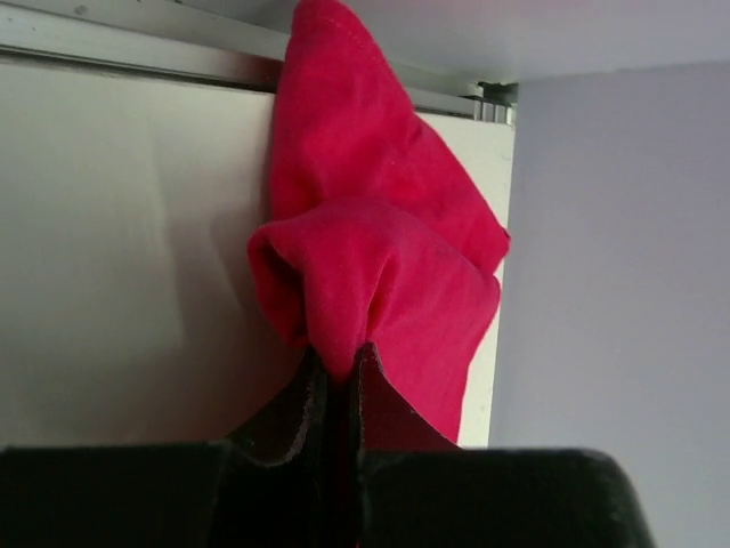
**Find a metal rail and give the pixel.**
(137, 51)

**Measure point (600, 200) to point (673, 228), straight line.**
5.7 centimeters

